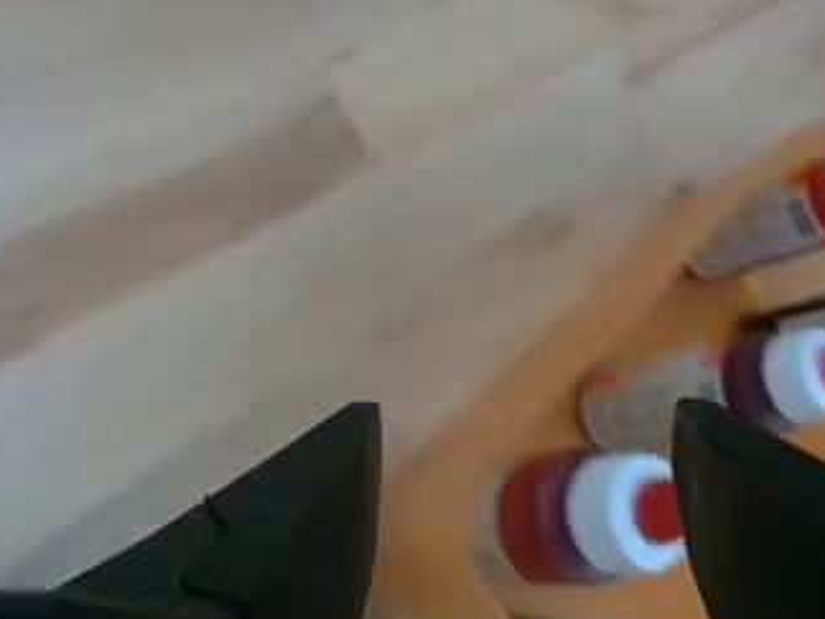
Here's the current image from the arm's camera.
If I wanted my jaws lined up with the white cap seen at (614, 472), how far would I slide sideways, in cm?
2.6 right
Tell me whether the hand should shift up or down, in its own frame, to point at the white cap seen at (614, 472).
down
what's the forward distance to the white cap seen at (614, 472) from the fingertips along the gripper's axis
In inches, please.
2.8
